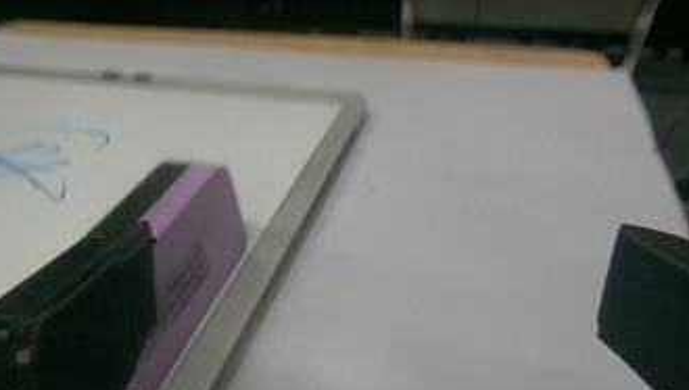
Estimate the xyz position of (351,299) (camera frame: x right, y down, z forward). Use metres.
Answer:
(0.003, 0.046, 0.200)

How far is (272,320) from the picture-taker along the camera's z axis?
19.2cm

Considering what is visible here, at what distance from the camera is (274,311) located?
19.5 cm

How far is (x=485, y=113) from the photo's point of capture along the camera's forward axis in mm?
327

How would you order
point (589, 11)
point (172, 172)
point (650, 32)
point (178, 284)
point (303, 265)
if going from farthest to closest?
point (650, 32), point (589, 11), point (303, 265), point (172, 172), point (178, 284)

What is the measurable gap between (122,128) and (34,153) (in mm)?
58

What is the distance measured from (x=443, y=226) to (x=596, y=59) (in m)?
0.357

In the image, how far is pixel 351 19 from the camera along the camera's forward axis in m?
2.032

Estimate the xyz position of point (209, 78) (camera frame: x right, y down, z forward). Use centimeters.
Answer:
(-11.8, -10.2, 39.9)

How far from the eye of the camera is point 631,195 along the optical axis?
0.817 feet

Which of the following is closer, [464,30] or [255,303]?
[255,303]

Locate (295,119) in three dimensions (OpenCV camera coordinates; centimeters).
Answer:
(-3.5, -5.2, 32.1)

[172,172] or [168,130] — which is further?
[168,130]

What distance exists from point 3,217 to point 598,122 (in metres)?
0.375

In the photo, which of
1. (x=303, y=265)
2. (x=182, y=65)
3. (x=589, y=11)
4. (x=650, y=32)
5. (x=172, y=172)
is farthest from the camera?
(x=650, y=32)

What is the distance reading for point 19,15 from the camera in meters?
1.295

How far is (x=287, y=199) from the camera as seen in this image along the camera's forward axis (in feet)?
0.811

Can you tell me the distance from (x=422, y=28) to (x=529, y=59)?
1.438m

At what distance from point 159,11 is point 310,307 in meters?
1.727

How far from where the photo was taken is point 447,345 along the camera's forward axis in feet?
0.589

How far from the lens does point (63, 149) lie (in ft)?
0.999

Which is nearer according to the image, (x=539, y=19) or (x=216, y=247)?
(x=216, y=247)

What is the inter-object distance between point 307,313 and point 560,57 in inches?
16.43
